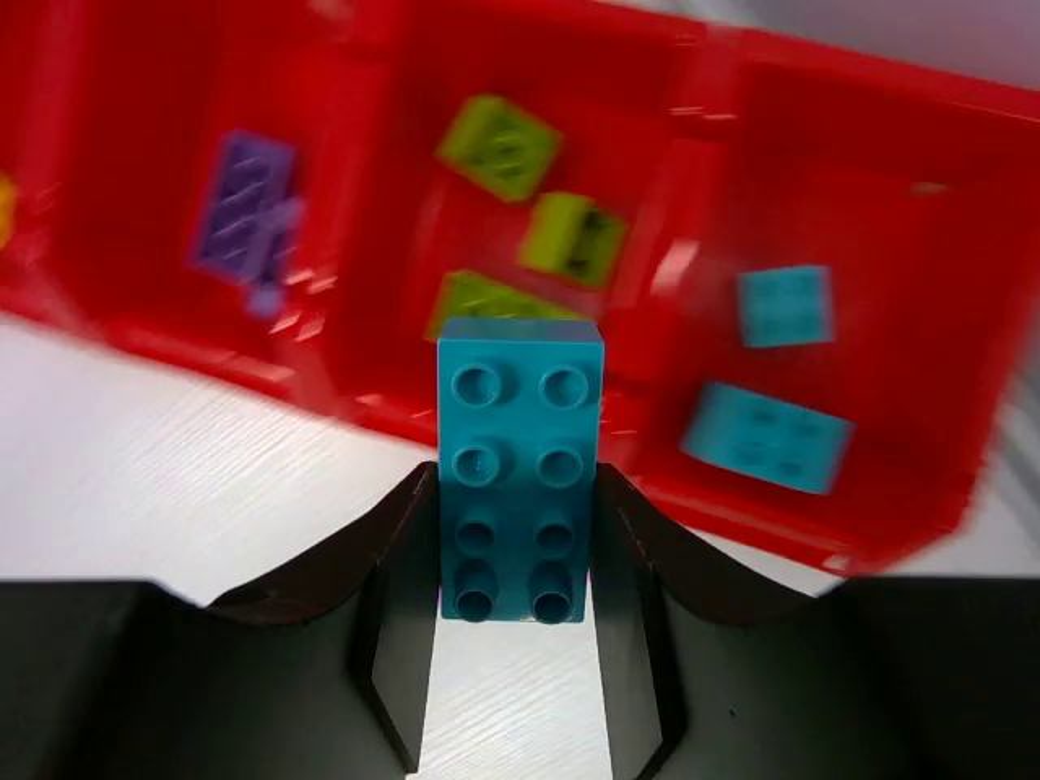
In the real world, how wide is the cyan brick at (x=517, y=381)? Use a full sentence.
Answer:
The cyan brick at (x=517, y=381) has a width of 3.1 cm.
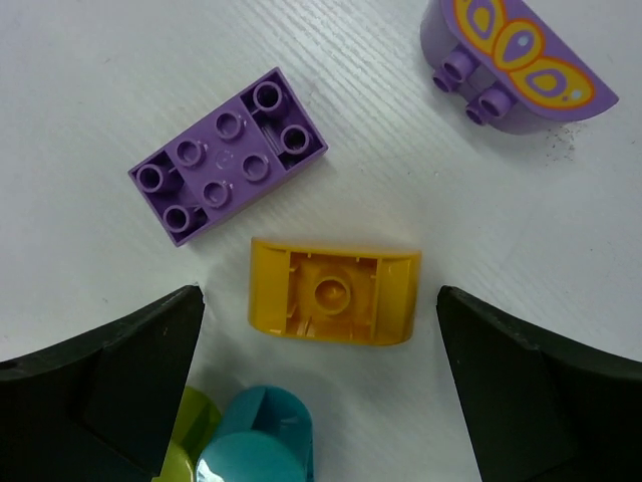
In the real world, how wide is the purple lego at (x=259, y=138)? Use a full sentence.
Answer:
The purple lego at (x=259, y=138) has a width of 3.2 cm.
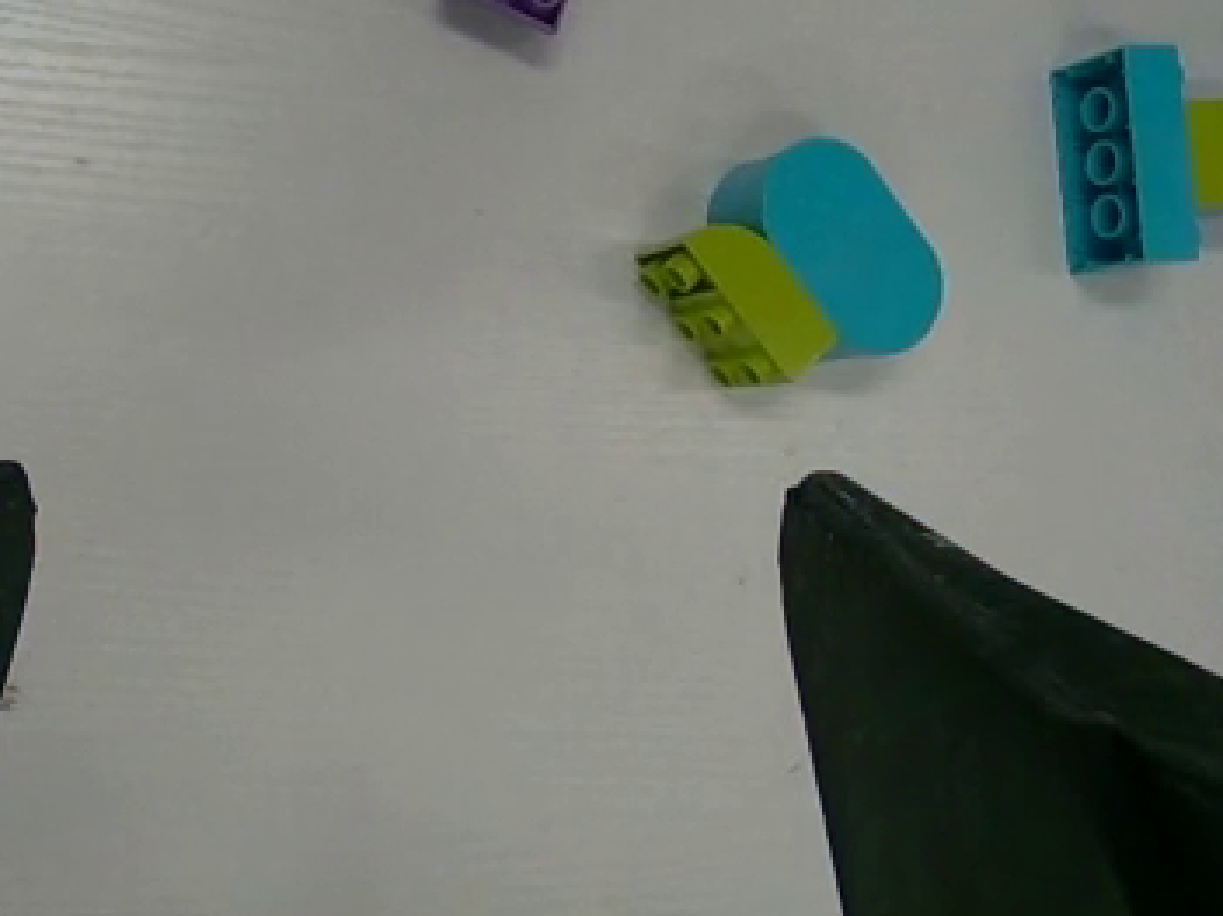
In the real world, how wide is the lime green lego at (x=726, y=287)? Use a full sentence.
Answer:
The lime green lego at (x=726, y=287) has a width of 4.5 cm.
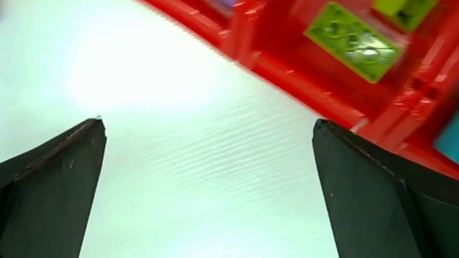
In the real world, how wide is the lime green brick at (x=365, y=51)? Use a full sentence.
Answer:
The lime green brick at (x=365, y=51) has a width of 3.2 cm.
